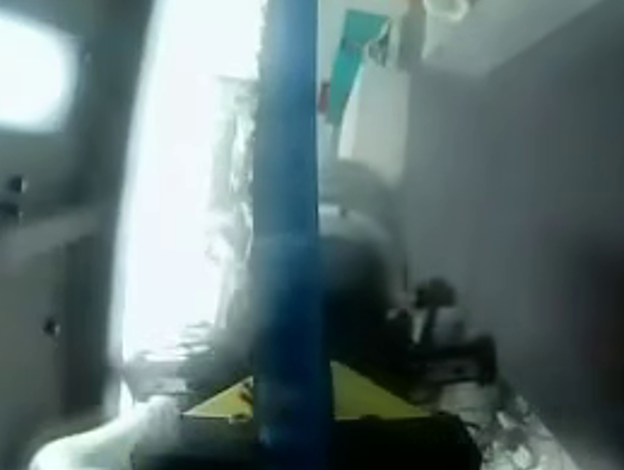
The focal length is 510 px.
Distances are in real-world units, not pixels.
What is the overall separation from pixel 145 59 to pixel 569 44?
4717 millimetres

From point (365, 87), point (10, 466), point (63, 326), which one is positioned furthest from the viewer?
point (63, 326)

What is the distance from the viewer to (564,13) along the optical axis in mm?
446

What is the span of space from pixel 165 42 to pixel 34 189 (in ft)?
6.15

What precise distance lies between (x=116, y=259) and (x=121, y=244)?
16.0cm

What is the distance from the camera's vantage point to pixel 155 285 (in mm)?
4717

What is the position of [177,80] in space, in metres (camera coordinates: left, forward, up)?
(1.292, 4.563, 1.445)

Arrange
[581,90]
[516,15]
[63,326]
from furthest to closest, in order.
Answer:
[63,326] > [516,15] > [581,90]

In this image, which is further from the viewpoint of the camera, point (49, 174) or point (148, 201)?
point (148, 201)

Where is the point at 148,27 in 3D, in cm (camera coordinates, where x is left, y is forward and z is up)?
(161.7, 449.5, 199.1)

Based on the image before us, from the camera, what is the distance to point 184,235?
4.68m

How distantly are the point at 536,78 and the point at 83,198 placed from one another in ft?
16.06

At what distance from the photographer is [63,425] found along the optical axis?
4.87m

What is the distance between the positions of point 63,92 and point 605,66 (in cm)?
462.6

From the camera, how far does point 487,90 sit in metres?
0.70

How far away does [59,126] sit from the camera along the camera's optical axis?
163.77 inches

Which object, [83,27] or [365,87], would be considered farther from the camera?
[83,27]

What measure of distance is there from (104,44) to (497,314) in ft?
16.22

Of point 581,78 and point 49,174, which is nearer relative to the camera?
point 581,78

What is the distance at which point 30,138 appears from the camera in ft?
12.25

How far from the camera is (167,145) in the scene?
4.61 m

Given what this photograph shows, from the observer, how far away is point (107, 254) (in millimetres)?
4719

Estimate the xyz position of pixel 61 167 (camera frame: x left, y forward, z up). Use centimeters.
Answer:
(235.5, 434.3, 58.4)
